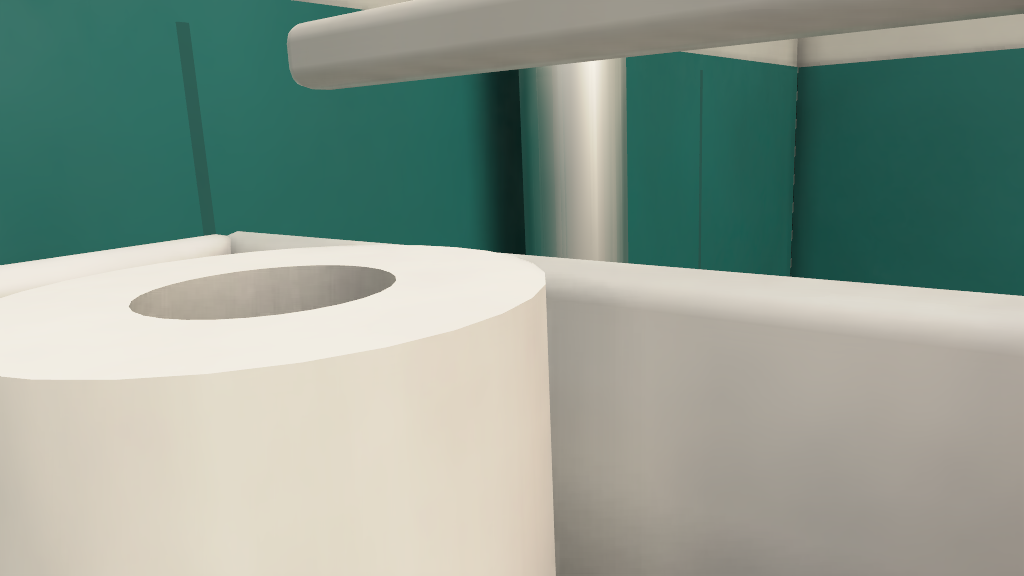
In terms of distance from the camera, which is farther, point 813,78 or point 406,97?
point 813,78

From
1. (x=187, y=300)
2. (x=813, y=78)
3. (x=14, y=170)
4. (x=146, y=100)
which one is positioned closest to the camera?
(x=187, y=300)

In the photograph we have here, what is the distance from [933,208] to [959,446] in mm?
1210

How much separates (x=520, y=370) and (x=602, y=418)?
107mm

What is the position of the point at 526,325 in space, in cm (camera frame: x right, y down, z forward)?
(0.2, 0.6, 12.5)

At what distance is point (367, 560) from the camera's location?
105 millimetres

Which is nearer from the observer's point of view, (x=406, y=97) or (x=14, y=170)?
(x=14, y=170)

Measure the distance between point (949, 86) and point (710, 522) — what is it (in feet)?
3.965

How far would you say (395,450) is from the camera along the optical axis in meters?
0.104

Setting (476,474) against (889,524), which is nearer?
(476,474)

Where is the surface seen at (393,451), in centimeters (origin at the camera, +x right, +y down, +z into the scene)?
(-1.7, 2.3, 10.4)

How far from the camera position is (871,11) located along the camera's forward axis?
0.160m

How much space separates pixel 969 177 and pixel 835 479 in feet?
3.933

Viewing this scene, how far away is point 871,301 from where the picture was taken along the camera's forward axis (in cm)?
17.4

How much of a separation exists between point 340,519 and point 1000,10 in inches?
6.29

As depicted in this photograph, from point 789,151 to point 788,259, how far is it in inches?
7.70

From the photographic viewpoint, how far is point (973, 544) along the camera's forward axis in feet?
0.548

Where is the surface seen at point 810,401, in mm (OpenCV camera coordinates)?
(75, 28, 184)

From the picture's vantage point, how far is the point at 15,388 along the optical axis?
0.095 meters

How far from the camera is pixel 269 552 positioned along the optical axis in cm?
9.9

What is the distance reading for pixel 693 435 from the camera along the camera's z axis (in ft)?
0.675

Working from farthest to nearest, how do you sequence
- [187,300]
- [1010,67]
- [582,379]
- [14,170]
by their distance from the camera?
1. [1010,67]
2. [14,170]
3. [582,379]
4. [187,300]

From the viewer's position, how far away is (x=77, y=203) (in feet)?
1.265
